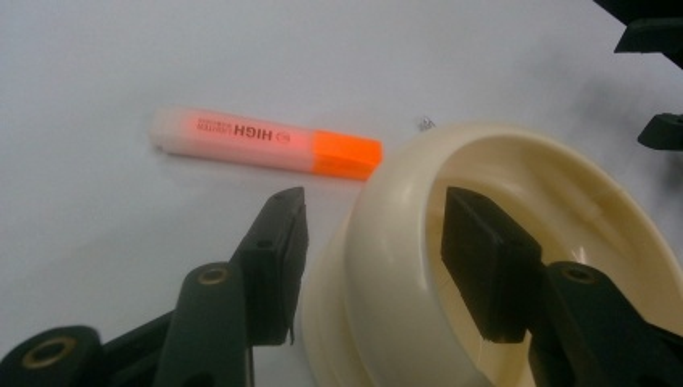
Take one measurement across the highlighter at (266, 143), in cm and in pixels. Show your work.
Actual size: about 2.3 cm
Edges: (263, 167), (269, 124)
Apparent size = sqrt((269 - 263)^2 + (167 - 124)^2) = 43 px
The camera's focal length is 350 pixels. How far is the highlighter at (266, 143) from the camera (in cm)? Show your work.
Distance = focal length * actual size / apparent size = 350 * 2.3 / 43 = 18.7 cm
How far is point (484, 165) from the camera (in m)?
0.11
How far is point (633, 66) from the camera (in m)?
0.36
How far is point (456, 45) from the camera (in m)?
0.29
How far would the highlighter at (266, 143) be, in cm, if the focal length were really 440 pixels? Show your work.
Distance = focal length * actual size / apparent size = 440 * 2.3 / 43 = 23.5 cm
